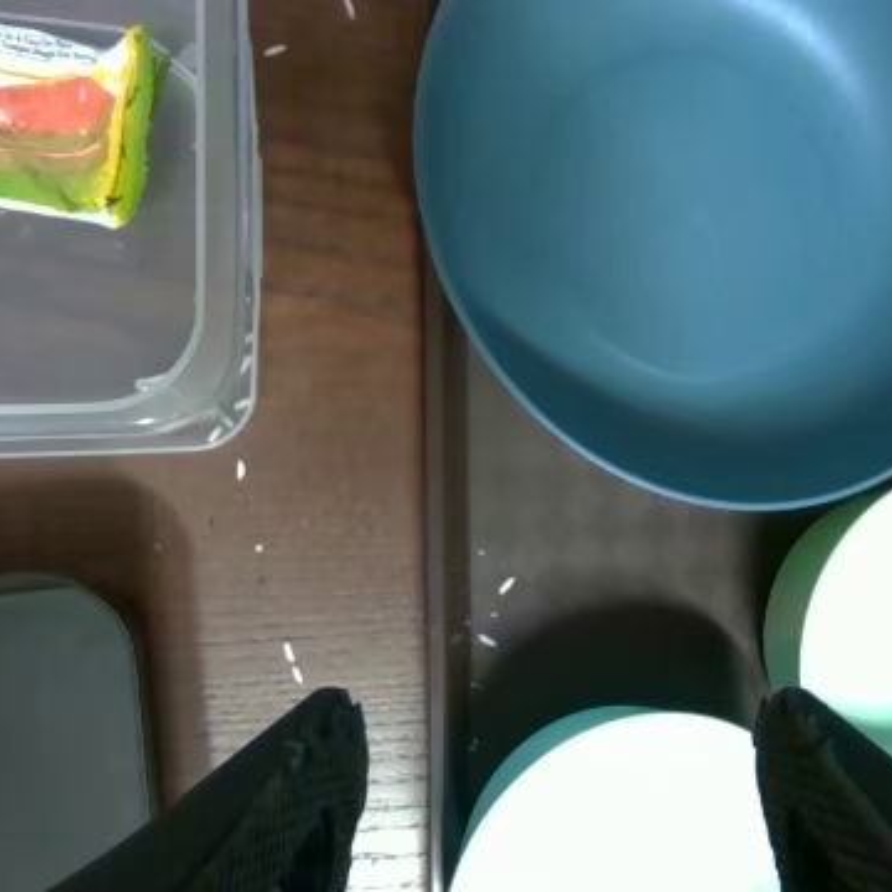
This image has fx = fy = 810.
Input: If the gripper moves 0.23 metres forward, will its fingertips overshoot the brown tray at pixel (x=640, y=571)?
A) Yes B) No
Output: A) Yes
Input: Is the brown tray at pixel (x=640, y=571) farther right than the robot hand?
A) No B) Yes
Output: B) Yes
